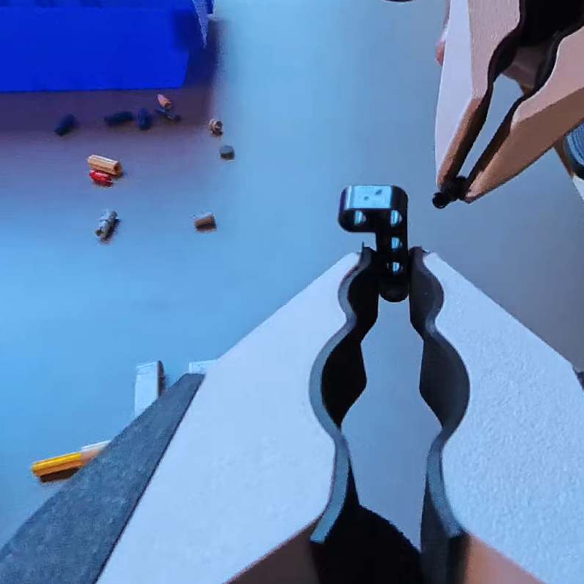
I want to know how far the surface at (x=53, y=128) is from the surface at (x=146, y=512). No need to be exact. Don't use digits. thirty-four centimetres
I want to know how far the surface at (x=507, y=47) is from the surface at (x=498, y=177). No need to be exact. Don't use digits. four centimetres
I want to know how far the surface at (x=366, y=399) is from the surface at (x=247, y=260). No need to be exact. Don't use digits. nine centimetres
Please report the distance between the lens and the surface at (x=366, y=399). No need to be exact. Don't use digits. twenty-two centimetres
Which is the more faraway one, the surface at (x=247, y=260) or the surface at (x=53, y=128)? the surface at (x=53, y=128)
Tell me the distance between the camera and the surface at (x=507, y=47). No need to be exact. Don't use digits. seventeen centimetres
